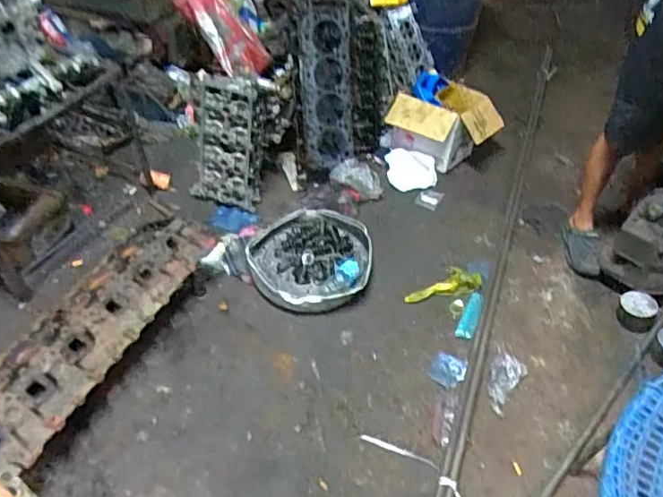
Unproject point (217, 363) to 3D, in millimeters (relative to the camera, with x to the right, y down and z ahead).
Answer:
(-334, 337, 1695)

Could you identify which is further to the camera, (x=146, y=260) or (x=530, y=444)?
(x=146, y=260)

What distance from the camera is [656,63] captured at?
149.3 centimetres

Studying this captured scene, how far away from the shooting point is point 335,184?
219.9 centimetres

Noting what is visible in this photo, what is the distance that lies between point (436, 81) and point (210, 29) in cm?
100.3

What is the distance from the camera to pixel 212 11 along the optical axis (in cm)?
221.2

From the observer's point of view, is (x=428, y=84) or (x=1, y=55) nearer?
(x=1, y=55)

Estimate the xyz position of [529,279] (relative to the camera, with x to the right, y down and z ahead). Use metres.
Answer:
(0.723, 0.115, 1.964)

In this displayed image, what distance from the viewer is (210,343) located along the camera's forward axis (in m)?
1.735

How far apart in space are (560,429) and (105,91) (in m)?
2.209

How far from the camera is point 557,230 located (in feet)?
7.240

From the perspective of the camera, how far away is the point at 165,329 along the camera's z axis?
5.776 ft

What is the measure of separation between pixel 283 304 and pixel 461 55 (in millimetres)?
1628

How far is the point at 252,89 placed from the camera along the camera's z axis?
6.248 ft

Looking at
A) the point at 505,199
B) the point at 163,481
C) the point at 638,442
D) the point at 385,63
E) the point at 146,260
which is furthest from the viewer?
the point at 385,63

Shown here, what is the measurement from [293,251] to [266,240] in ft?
0.335

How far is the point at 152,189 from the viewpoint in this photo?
2260 mm

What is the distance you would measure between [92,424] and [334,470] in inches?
26.18

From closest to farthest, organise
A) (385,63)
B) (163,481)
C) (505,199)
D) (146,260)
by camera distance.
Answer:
1. (163,481)
2. (146,260)
3. (505,199)
4. (385,63)

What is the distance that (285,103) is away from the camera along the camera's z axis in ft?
6.833

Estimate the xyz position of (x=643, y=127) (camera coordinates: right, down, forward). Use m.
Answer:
(1.021, -0.394, 1.695)

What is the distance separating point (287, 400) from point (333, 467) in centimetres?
23.4

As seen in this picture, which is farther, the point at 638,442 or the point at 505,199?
the point at 505,199
